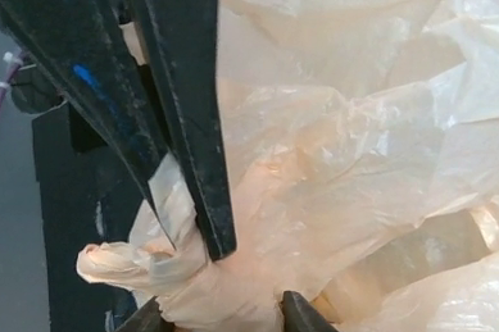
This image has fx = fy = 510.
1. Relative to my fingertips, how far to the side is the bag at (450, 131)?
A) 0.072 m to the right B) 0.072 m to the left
A) 0.072 m to the right
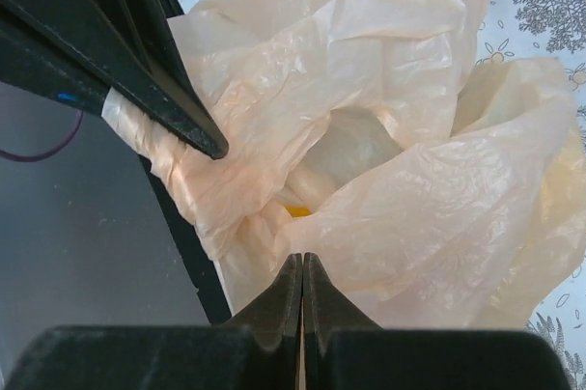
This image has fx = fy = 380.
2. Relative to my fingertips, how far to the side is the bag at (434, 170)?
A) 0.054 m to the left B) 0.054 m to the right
B) 0.054 m to the right
